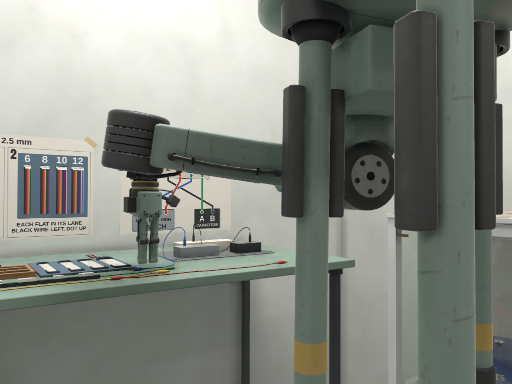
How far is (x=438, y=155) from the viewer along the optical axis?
0.340m

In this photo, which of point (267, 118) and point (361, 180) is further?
point (267, 118)

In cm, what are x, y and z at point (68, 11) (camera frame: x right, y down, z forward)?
(-57.5, -55.4, 134.1)

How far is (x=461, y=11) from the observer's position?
33.8 cm

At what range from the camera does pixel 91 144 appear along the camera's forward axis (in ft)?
4.508

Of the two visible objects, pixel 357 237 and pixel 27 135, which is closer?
pixel 27 135

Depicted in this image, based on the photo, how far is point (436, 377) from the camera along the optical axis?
0.338 metres

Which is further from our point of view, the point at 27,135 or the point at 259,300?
the point at 259,300

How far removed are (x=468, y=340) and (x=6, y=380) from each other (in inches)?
52.10

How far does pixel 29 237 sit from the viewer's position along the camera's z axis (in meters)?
1.274

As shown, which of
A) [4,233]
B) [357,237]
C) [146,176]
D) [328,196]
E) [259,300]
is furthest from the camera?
[357,237]

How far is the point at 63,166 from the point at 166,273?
57.3 cm

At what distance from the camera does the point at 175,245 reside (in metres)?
1.338

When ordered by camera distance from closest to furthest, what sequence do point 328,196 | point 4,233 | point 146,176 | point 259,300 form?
point 328,196 < point 146,176 < point 4,233 < point 259,300

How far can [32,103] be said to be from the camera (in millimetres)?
1283

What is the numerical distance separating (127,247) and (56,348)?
1.180ft

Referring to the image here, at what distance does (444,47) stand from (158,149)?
0.426 metres

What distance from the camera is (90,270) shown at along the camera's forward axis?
3.254 ft

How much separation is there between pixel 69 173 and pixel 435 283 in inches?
48.46

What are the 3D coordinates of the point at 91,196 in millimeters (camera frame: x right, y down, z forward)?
(-517, 14, 1373)

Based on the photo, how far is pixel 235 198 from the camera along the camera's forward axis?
167.3 cm

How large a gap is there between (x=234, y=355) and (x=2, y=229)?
3.030 ft

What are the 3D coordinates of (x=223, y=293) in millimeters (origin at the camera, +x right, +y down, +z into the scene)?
(-122, 381, 1640)
